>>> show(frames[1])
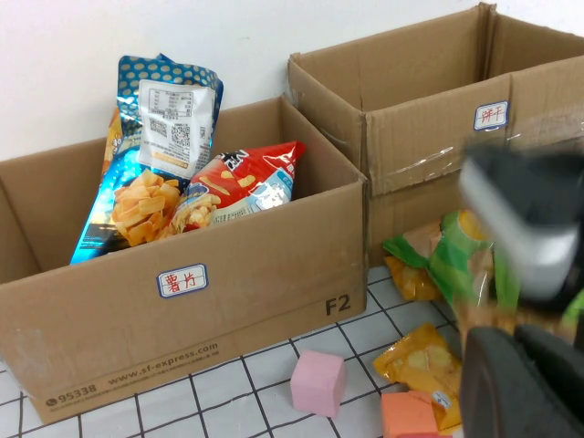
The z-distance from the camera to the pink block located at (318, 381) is 0.441 meters.
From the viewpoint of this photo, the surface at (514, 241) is 0.212 meters away.
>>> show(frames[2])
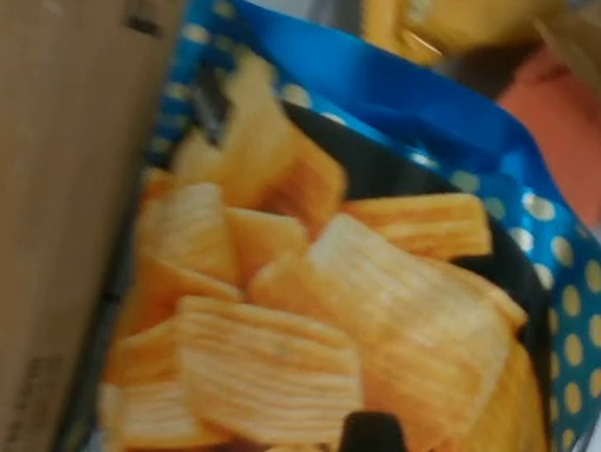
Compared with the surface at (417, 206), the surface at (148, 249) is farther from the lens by 0.046 meters.
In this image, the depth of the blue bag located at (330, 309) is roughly 0.214 meters.
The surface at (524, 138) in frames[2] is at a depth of 0.215 meters.
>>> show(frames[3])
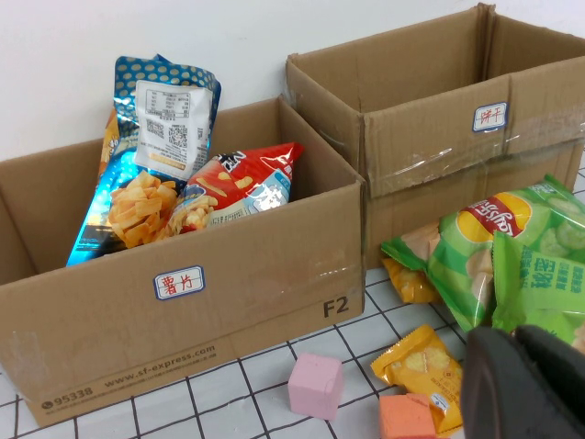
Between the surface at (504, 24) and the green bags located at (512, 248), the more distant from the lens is the surface at (504, 24).
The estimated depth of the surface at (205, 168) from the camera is 0.541 meters.
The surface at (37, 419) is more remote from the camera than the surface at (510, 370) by 0.370 meters.
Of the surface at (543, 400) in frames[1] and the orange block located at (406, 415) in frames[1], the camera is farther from the orange block located at (406, 415) in frames[1].
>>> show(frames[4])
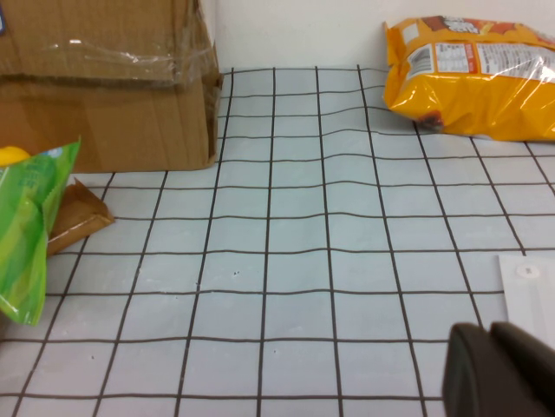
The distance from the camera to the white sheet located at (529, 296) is 0.369 meters.
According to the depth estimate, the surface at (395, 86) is 0.509 meters from the camera.
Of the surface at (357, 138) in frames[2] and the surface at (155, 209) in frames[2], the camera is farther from the surface at (155, 209) in frames[2].
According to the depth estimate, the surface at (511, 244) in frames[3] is 0.464 meters from the camera.
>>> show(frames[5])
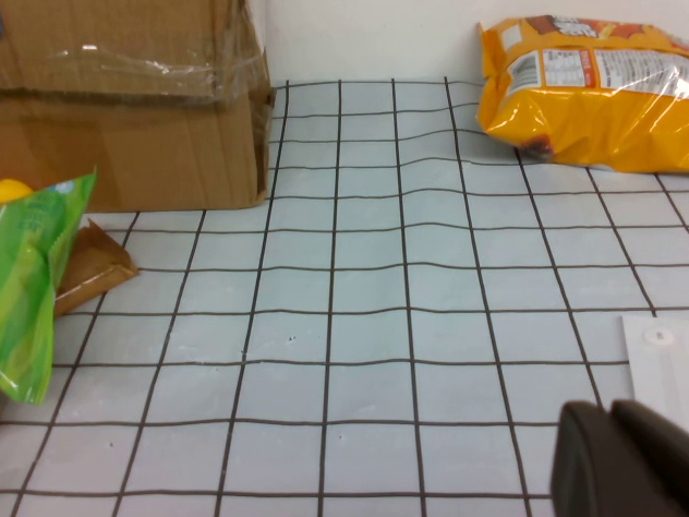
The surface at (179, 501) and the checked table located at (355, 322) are 0.142 meters apart.
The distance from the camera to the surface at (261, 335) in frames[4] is 0.348 meters.
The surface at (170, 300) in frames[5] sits 0.412 meters from the camera.
